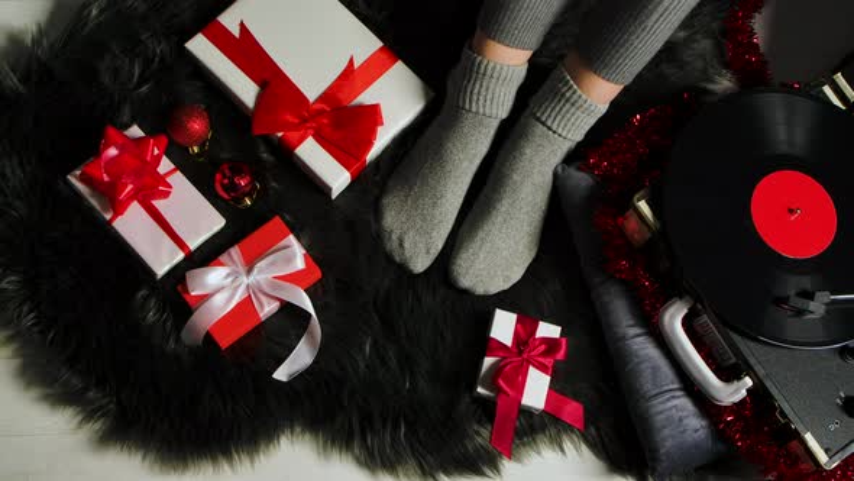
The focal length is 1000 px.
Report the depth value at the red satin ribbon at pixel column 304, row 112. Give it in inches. 47.3
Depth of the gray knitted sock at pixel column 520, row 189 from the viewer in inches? 46.8
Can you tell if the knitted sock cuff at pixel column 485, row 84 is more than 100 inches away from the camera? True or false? False
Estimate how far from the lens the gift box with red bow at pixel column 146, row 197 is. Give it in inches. 46.0
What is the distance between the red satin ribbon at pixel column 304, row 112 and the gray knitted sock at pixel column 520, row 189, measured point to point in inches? 10.8
